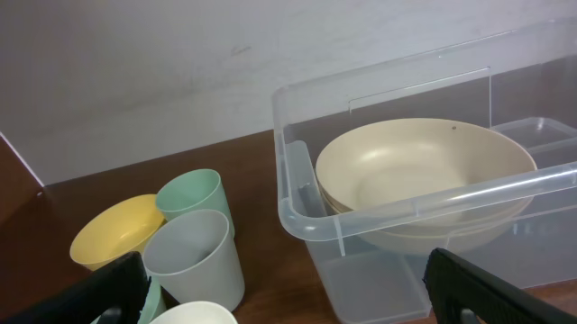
Is it false that the container at [493, 82] sits right of the photo's centre?
a) yes b) no

b) no

To hold on to the green cup at [193, 193] for as long as possible while panning, which way should the camera go, left or right?
a) left b) right

a) left

